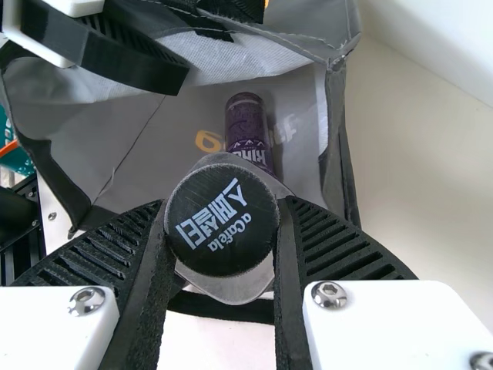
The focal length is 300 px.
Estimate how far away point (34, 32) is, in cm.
16.3
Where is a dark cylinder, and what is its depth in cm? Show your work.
Location: (247, 131)
Endpoints: (225, 138), (268, 132)
Span in the image = √((268 - 225)² + (138 - 132)²) = 43 px
True span ≈ 5.2 cm
Distance = focal length · true span / span in the image = 300 · 5.2 / 43 = 36.3 cm
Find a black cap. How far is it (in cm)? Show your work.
Location: (221, 217)
Endpoints: (165, 220), (278, 220)
Span in the image = 278 - 165 = 113 px
True span ≈ 3.7 cm
Distance = focal length · true span / span in the image = 300 · 3.7 / 113 = 9.8 cm
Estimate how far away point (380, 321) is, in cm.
5.7
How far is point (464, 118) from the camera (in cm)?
35.3
